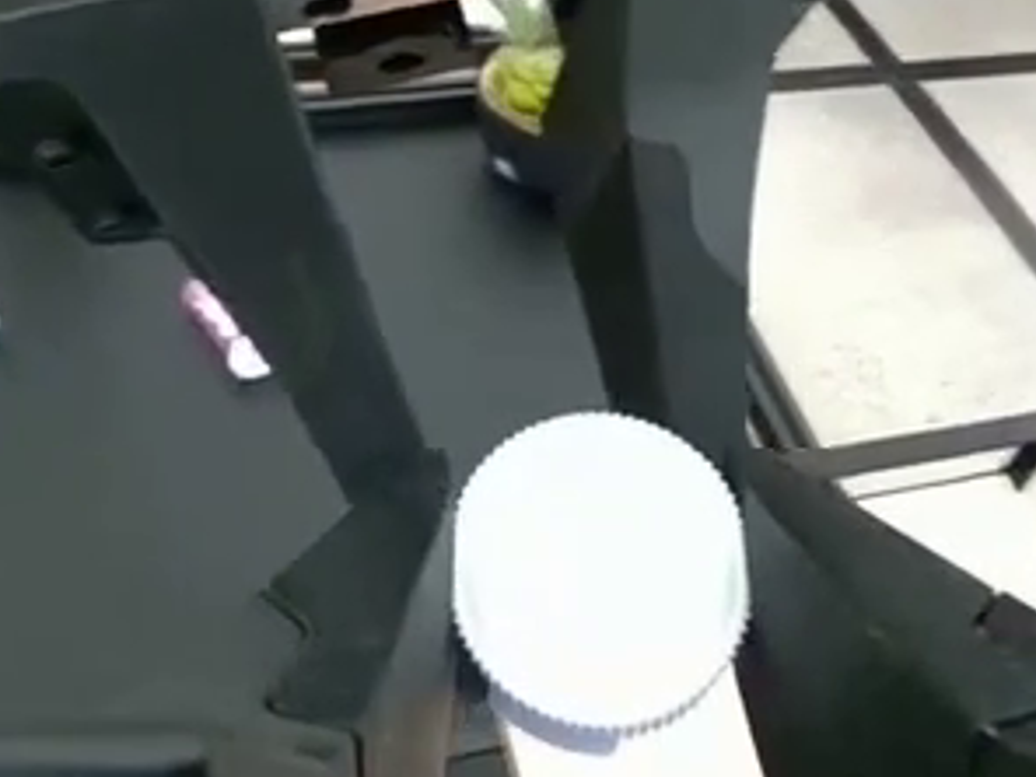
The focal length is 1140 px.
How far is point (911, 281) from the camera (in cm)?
192.7
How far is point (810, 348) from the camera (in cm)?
180.5
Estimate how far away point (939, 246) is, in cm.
199.4
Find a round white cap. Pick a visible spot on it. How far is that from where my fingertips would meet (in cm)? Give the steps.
Where the fingertips would meet: at (579, 494), depth ≈ 10.9 cm
Round white cap: at (600, 540), depth ≈ 9.6 cm
Ahead = object depth - fingertip depth = 9.6 - 10.9 = -1.3 cm
Right of the fingertips ≈ 0.1 cm
Down from the fingertips ≈ 0.2 cm
Distance = sqrt(ahead^2 + right^2 + down^2) = sqrt((-1.3)^2 + 0.1^2 + 0.2^2) = 1.3 cm
